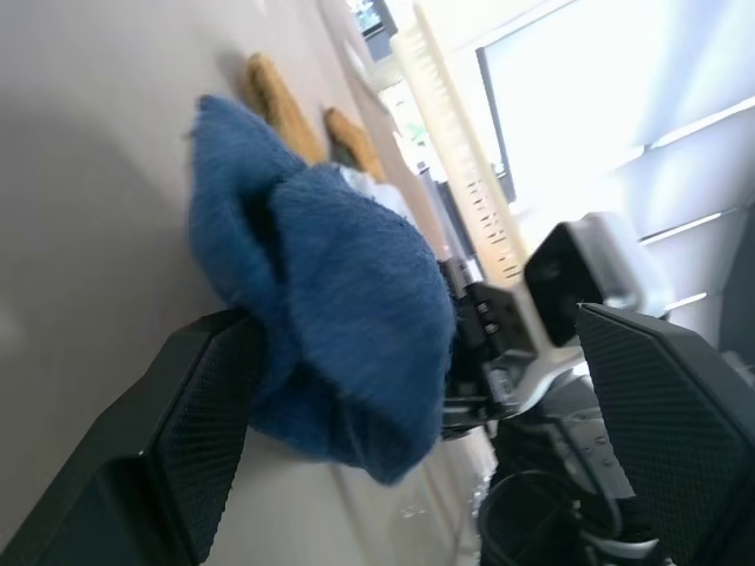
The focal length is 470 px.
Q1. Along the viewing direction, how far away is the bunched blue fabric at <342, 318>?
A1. Roughly 8.8cm

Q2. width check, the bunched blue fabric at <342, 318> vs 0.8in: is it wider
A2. Yes

